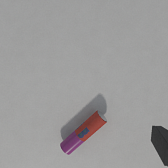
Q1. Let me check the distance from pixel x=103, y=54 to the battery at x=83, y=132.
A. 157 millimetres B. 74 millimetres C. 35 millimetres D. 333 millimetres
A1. B. 74 millimetres

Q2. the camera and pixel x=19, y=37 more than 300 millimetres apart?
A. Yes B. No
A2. B. No

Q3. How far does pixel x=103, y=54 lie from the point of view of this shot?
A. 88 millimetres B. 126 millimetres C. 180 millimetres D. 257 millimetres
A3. C. 180 millimetres

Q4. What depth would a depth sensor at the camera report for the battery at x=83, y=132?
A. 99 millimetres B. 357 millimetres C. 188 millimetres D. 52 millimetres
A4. C. 188 millimetres

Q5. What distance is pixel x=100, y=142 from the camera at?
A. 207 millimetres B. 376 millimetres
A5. A. 207 millimetres

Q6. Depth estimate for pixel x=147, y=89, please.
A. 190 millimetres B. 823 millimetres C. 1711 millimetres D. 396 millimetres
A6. A. 190 millimetres

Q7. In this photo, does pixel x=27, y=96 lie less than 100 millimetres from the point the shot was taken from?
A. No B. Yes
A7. A. No

